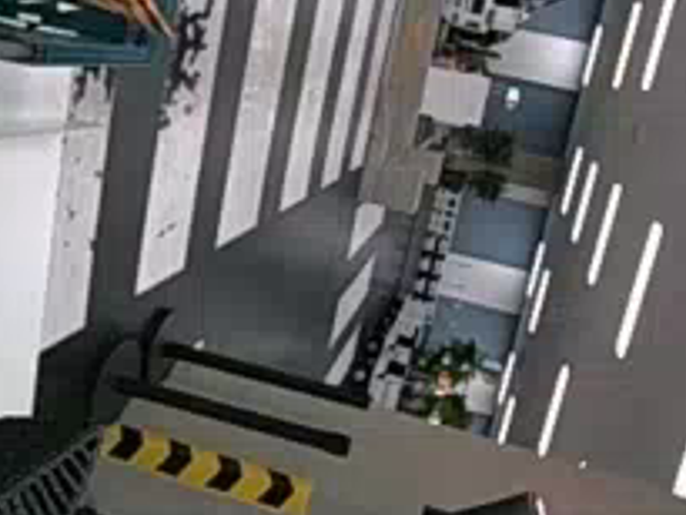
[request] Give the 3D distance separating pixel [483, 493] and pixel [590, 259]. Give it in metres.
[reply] About 6.655 m, straight-line.
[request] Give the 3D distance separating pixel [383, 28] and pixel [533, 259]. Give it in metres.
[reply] About 10.151 m, straight-line.
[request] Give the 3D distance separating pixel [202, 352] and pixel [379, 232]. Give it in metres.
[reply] About 5.961 m, straight-line.
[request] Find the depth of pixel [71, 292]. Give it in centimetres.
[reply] The depth is 225.9 cm.
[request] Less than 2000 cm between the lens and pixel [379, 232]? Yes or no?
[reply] Yes
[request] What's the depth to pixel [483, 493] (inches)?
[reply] It's 110.2 in away.
